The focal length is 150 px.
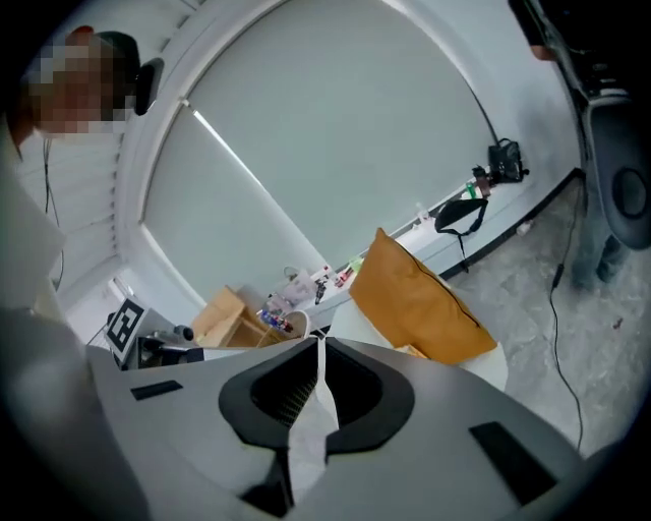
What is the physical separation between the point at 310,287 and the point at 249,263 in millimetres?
638

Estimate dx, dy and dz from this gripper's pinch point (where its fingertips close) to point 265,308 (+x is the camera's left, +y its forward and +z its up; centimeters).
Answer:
(55.0, 135.8, -43.2)

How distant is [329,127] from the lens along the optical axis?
78.1 cm

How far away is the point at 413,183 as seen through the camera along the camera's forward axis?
0.881 metres

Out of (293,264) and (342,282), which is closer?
(342,282)

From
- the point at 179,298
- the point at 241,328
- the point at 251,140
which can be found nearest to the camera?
the point at 251,140

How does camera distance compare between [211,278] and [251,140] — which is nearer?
[251,140]

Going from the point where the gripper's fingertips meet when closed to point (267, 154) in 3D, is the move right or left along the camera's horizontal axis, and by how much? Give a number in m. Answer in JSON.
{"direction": "left", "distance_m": 0.367}

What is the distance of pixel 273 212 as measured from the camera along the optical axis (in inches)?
47.09

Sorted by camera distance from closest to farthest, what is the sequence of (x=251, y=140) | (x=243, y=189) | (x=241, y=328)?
1. (x=251, y=140)
2. (x=243, y=189)
3. (x=241, y=328)

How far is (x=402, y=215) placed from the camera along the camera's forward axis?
996 mm

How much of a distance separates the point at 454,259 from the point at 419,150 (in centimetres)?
80.2

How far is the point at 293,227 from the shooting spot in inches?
49.34

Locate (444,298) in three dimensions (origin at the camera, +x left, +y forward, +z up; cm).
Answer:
(-37.6, 39.5, -11.7)

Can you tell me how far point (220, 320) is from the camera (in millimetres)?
1478

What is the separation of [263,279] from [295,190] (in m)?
0.911

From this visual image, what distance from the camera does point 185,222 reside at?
1.262 metres

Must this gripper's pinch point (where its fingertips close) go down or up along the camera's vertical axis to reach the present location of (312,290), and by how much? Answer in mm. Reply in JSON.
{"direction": "down", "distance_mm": 214}

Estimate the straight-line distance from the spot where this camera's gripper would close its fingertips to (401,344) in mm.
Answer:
569

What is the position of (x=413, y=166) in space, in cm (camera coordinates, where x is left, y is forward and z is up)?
(-59.6, 82.6, 61.1)

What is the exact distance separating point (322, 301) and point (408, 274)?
861 millimetres

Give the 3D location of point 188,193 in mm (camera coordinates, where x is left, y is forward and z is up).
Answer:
(1268, 1138, 637)

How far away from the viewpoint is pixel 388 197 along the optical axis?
0.952 meters

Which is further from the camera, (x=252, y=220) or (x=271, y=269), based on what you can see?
(x=271, y=269)

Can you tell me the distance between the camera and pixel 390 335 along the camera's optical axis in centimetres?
55.1

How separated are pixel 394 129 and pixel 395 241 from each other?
79.6 cm

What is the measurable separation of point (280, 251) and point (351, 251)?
62.7 centimetres
